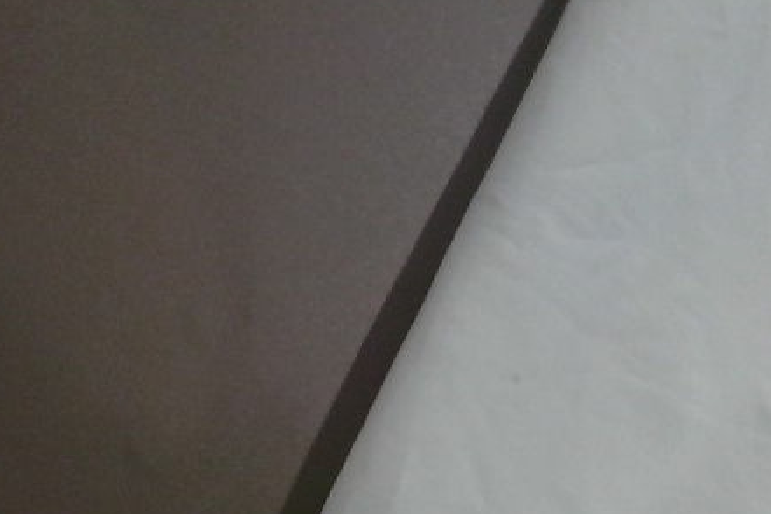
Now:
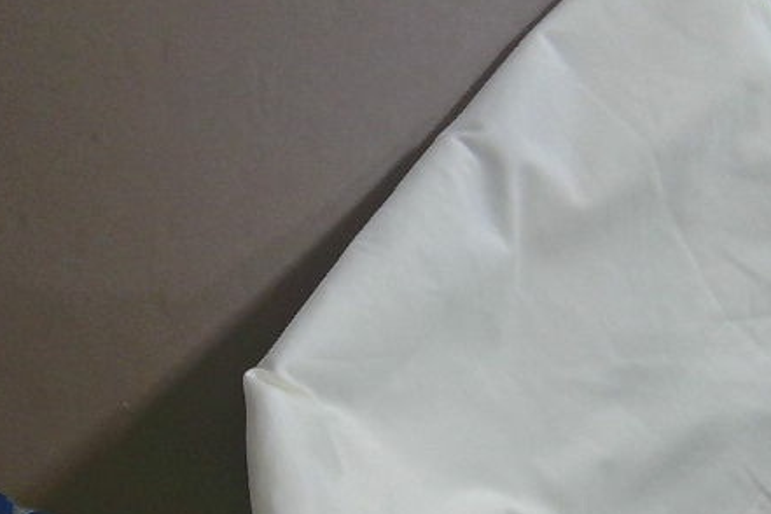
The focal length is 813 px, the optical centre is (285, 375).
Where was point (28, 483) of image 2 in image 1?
out of view
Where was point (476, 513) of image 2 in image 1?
out of view
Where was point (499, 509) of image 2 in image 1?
out of view
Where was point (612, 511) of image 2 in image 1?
out of view
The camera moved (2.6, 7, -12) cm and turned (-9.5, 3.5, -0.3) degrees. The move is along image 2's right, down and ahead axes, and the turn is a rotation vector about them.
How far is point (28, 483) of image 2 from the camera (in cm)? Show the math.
Same point in image 1: out of view, so can't triangulate
Depth by eye ≈ 28.4 cm
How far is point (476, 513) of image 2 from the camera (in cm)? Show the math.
Same point in image 1: out of view, so can't triangulate
Depth by eye ≈ 33.2 cm
